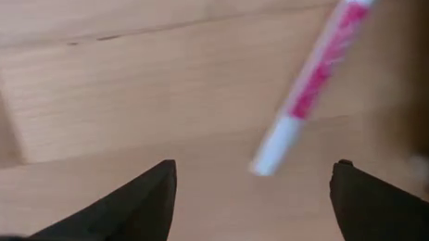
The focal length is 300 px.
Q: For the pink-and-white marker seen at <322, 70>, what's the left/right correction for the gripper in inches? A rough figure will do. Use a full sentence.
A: The lateral move that lines the hand up with the pink-and-white marker seen at <322, 70> is 1 inch to the right.
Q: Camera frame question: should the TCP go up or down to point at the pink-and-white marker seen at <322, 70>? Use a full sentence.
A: As shown by the wrist cam, the gripper reaches the pink-and-white marker seen at <322, 70> in aim by moving up.
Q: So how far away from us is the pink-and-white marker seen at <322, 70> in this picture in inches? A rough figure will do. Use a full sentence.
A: Along the camera's viewing axis, the pink-and-white marker seen at <322, 70> is 4 inches out.
